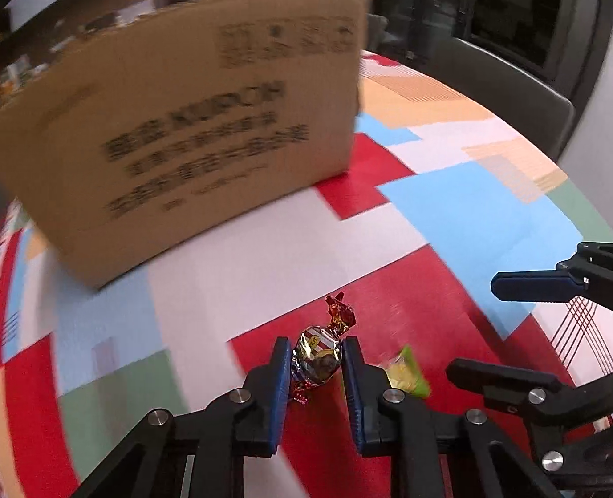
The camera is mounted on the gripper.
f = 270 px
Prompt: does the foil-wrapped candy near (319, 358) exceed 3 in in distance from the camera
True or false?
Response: true

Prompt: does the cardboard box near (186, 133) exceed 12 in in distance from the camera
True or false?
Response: false

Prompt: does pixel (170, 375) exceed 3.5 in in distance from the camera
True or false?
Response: true

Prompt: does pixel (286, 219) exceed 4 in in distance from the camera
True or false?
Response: true

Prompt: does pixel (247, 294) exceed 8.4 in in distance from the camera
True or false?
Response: false

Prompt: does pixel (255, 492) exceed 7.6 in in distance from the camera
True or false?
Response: false

